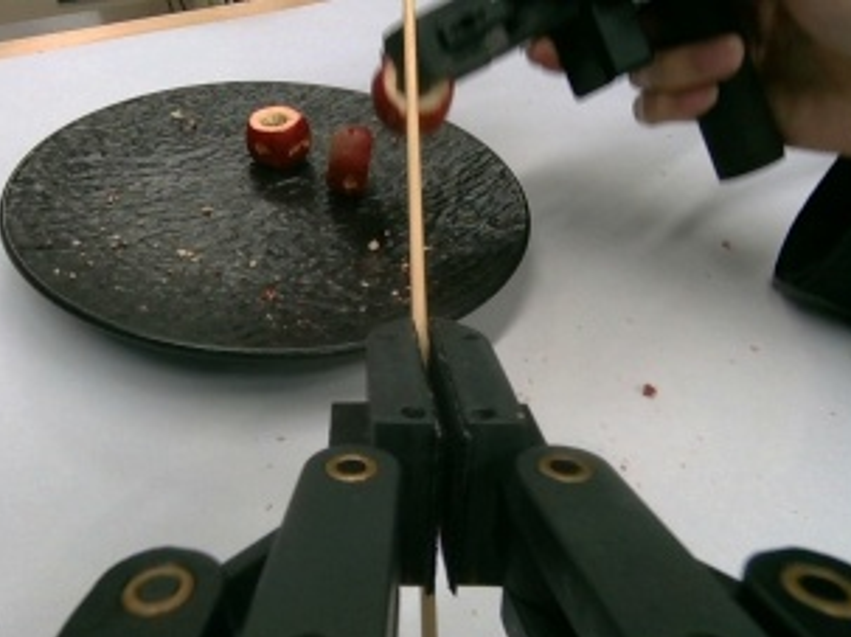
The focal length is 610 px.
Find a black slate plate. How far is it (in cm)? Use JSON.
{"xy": [203, 251], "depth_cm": 23.3}
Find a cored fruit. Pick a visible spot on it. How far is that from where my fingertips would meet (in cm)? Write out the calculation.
Where the fingertips would meet: at (411, 377), depth ≈ 11.4 cm
Cored fruit: at (279, 124), depth ≈ 28.0 cm
Forward = object depth - fingertip depth = 28.0 - 11.4 = 16.6 cm
Right of the fingertips ≈ -4.7 cm
Down from the fingertips ≈ -10.5 cm
Straight-line distance = √(forward² + right² + down²) = √(16.6² + (-4.7)² + (-10.5)²) = 20.2 cm
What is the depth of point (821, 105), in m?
0.23
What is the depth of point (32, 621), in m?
0.14
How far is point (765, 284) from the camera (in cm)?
26.4
